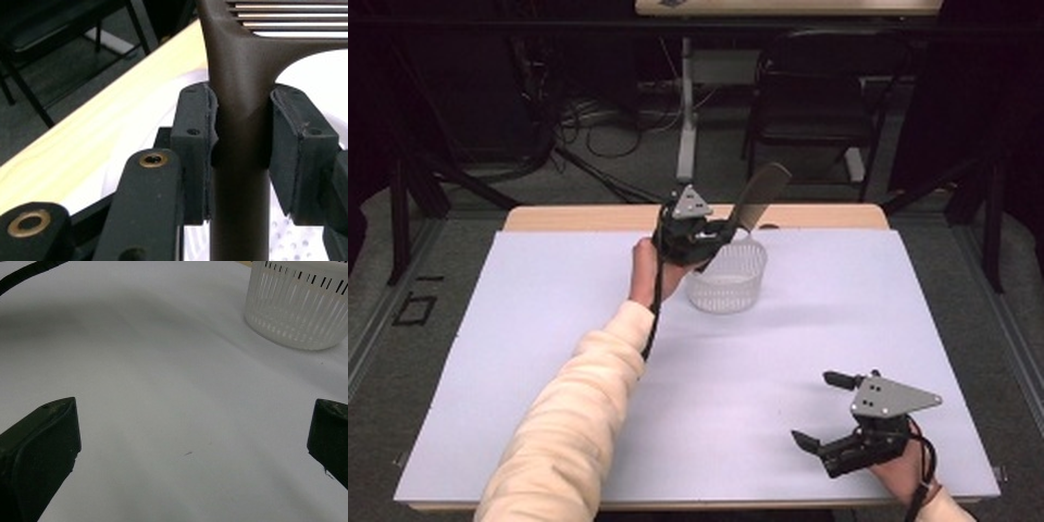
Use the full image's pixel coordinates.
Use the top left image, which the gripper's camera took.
Along the camera's viewing axis, the dark brown comb at (240, 66) is 4 inches out.
Between point (275, 228) and point (167, 15), the one that lies farther from the camera is point (167, 15).
The estimated depth of point (131, 179) from the camera is 3 inches.
